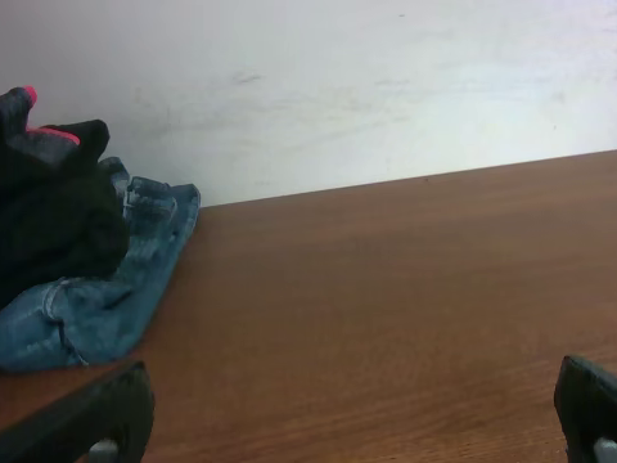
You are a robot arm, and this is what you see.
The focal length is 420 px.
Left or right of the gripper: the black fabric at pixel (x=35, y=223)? left
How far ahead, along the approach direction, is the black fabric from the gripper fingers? 244 millimeters
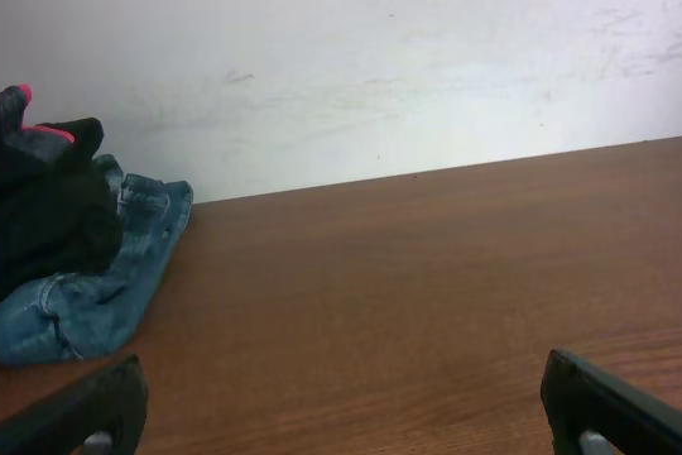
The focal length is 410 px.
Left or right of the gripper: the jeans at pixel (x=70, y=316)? left
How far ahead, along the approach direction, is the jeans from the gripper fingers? 196 millimeters
